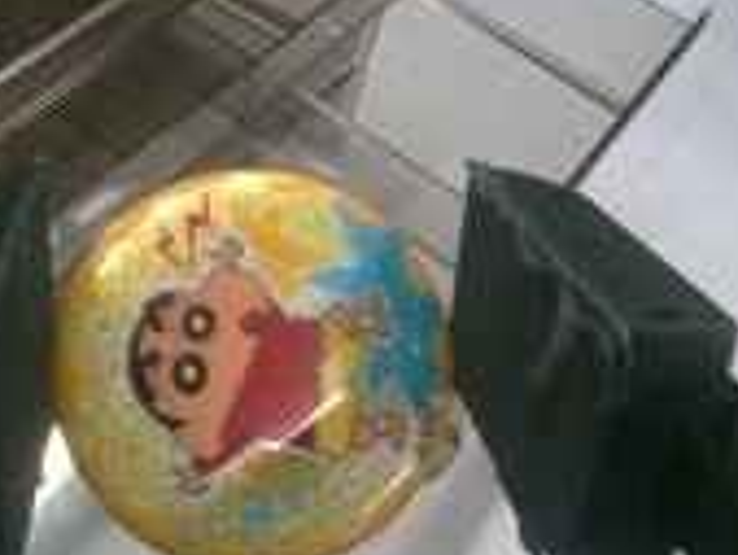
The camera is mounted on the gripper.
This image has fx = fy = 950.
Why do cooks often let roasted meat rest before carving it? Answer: Resting helps the meat hold on to its juices when it is cut.
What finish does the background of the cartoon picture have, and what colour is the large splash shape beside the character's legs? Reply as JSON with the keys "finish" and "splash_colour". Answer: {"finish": "glittery", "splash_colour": "blue"}
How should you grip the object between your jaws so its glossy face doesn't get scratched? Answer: Gently, by its rim
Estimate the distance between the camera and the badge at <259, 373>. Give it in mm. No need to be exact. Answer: 93 mm
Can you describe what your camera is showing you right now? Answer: A round, shiny, yellow-edged object with a cartoon character on it sits between two dark gripper jaws. Behind it are clear, see-through panels with straight edges. There is a brown striped area at the upper left and a pale surface at the right.
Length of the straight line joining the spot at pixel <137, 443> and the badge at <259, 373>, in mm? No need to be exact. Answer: 14 mm
